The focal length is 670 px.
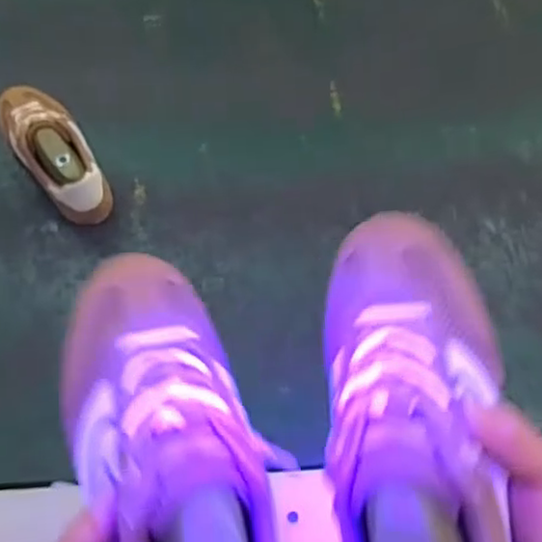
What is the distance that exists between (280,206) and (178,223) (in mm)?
127

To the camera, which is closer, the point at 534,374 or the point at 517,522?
the point at 517,522

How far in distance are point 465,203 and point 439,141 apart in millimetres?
102

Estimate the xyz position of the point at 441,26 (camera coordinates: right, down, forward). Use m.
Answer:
(0.255, -0.368, 0.994)

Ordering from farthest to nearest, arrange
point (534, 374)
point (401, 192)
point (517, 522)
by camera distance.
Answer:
point (401, 192)
point (534, 374)
point (517, 522)

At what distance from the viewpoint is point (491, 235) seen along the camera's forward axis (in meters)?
0.794

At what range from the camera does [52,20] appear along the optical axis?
1045 millimetres

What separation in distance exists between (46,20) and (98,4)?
87 mm

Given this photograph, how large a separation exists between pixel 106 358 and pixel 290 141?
23.44 inches

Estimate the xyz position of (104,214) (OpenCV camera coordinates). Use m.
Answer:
(-0.202, -0.070, 0.807)

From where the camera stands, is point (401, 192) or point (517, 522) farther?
point (401, 192)

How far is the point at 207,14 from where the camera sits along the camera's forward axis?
1036mm

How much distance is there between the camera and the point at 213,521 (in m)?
0.265

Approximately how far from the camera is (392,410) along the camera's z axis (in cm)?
29.8

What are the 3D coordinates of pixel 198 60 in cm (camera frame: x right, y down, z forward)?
(-10.9, -31.5, 98.4)

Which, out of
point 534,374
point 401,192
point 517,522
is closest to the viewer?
point 517,522

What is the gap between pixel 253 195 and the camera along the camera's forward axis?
2.750 feet

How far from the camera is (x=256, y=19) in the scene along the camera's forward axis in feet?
3.376

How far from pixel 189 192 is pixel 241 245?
104 mm

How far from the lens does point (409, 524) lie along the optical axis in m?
0.266

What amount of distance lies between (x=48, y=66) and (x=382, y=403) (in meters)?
0.861

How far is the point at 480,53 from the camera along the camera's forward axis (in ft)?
3.161
